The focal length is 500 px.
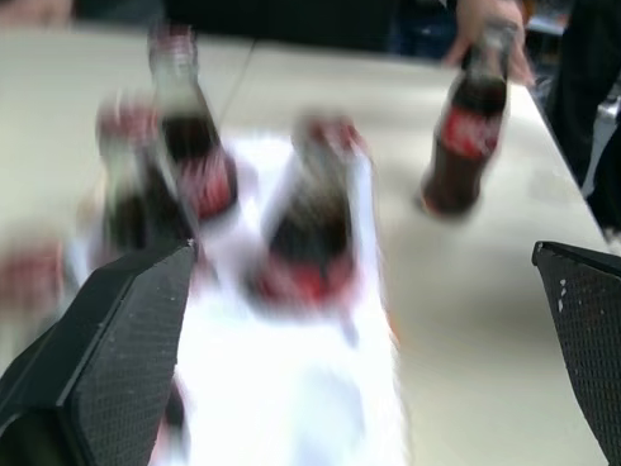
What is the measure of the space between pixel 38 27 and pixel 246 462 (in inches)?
30.93

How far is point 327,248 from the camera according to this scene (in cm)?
26.4

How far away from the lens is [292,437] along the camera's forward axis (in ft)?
0.73

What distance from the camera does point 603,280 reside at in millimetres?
79

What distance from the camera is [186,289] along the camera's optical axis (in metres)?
0.10

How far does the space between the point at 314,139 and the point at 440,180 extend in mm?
237

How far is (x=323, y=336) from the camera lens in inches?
10.17

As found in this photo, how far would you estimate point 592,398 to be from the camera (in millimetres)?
82

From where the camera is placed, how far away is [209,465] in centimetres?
21.6

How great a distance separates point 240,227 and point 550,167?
37.4 cm

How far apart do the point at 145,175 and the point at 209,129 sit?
103 millimetres

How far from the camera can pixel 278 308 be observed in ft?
0.88

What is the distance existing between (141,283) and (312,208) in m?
0.18

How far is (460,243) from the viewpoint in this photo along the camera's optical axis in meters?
0.44

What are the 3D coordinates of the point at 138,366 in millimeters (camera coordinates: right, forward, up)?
(-25, 74, -20)

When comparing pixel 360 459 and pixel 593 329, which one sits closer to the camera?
pixel 593 329

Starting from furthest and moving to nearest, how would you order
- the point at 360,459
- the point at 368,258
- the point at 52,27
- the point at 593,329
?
1. the point at 52,27
2. the point at 368,258
3. the point at 360,459
4. the point at 593,329

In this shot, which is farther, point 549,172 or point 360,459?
point 549,172

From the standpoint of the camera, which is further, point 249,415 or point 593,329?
point 249,415

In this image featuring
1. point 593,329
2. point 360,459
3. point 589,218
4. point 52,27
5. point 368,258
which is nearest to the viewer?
point 593,329

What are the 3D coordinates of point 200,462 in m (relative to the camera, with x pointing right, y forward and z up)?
(-0.047, 0.216, -0.098)

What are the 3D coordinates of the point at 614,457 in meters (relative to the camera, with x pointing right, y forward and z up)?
(0.046, 0.076, -0.035)

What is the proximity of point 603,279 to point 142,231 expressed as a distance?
215 mm
